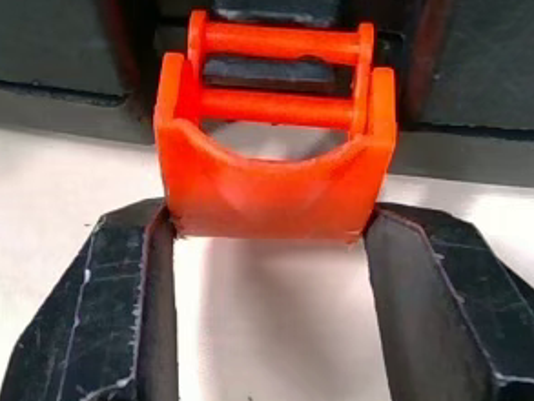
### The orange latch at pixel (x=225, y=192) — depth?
Approx. 0.10 m

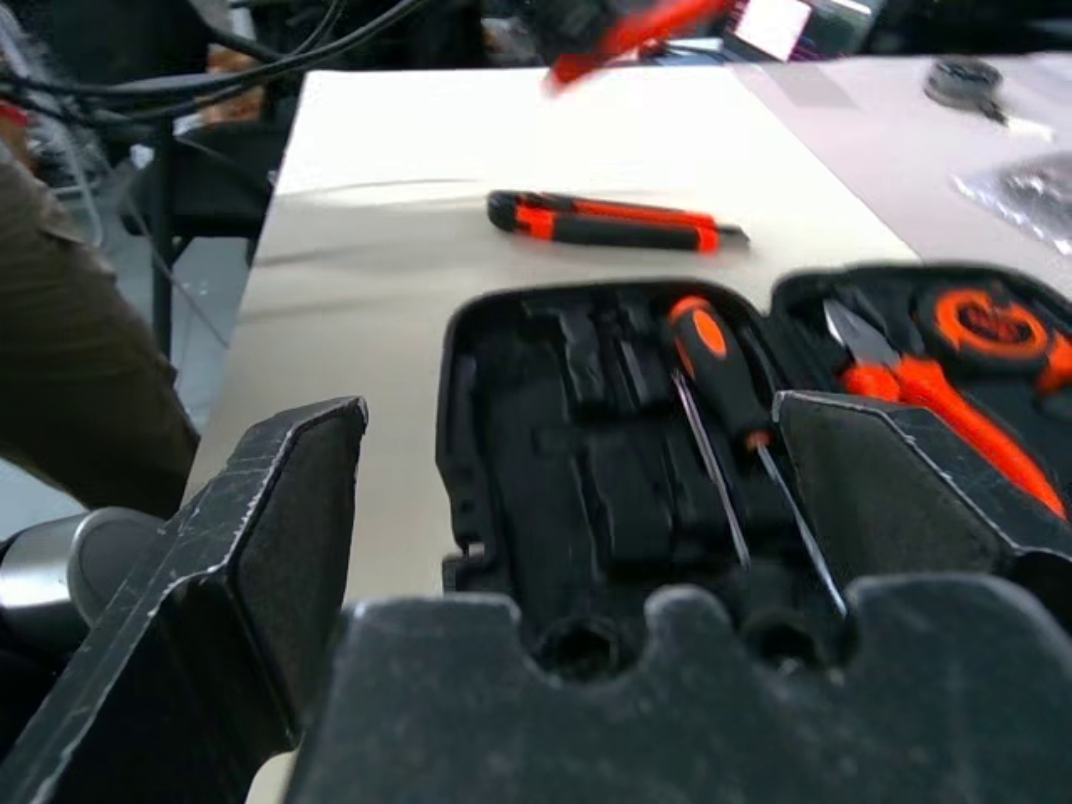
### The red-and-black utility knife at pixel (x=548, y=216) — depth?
Approx. 0.38 m

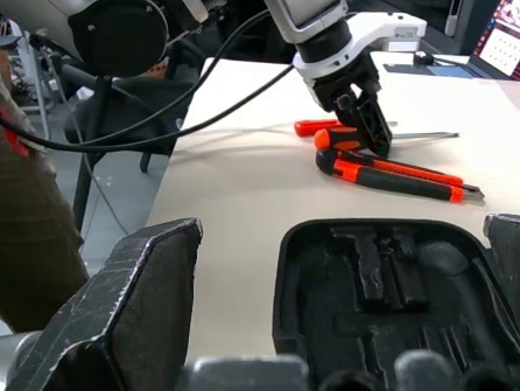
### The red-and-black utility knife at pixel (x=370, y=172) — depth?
Approx. 0.40 m

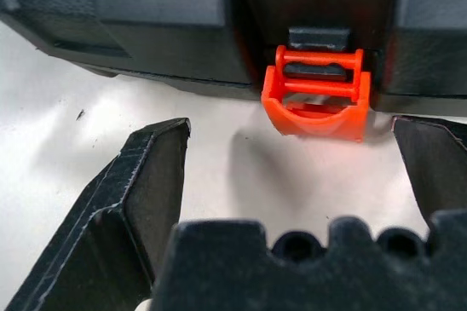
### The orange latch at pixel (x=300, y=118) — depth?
Approx. 0.10 m

